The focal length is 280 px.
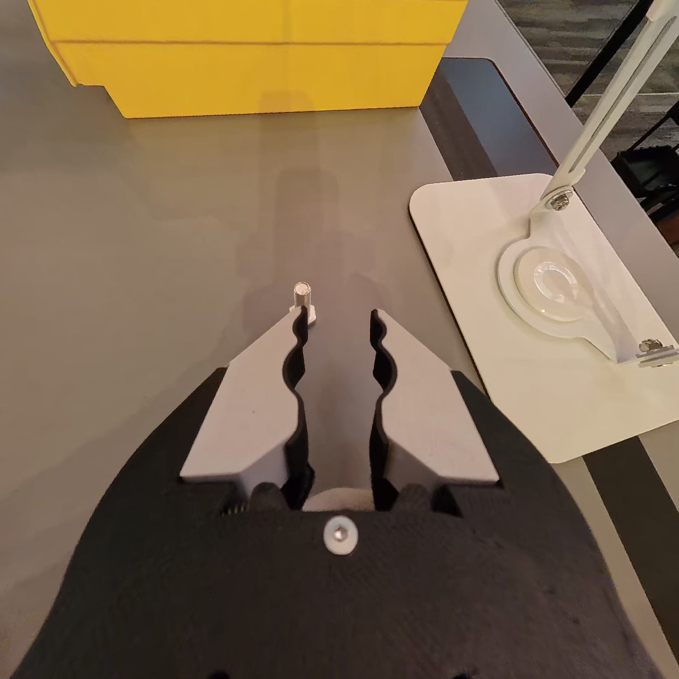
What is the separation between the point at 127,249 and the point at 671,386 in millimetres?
392

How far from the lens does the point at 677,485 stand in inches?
7.17

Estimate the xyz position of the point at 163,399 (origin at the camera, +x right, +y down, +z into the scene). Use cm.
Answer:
(-10.1, 3.4, 16.3)

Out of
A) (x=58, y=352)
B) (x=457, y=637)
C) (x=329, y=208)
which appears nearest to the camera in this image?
(x=457, y=637)

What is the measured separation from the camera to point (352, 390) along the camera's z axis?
0.584 ft

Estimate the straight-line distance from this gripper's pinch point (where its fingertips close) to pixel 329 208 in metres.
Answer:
0.12

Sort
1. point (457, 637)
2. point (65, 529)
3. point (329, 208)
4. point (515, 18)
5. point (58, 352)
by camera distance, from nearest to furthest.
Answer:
1. point (457, 637)
2. point (65, 529)
3. point (58, 352)
4. point (329, 208)
5. point (515, 18)

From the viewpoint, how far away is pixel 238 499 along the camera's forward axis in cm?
6.4

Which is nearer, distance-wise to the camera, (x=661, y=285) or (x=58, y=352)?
(x=58, y=352)

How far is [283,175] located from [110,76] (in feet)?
0.43

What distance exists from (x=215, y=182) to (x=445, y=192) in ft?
0.62

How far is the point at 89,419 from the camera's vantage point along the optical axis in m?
0.15

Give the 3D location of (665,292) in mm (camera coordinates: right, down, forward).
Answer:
(274, -39, 240)

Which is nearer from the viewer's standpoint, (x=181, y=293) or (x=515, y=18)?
(x=181, y=293)

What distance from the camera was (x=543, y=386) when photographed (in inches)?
7.54

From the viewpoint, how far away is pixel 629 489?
17.7 centimetres

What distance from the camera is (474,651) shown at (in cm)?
3.8

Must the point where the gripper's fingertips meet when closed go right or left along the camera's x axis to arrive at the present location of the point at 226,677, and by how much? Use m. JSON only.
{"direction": "left", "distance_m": 0.016}

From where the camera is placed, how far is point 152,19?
17.9 centimetres

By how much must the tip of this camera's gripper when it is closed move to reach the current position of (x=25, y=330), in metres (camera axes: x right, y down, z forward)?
(-0.183, 0.010, 0.014)

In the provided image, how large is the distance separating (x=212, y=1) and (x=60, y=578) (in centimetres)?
32.7

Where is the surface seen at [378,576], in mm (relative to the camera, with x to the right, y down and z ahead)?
(6, 37, 45)

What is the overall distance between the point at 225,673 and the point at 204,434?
0.04 m

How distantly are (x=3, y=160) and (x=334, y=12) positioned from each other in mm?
256

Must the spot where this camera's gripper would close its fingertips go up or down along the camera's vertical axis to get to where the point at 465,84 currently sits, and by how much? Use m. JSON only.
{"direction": "up", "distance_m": 0.261}

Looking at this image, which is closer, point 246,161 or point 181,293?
point 181,293

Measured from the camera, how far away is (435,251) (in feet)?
0.72
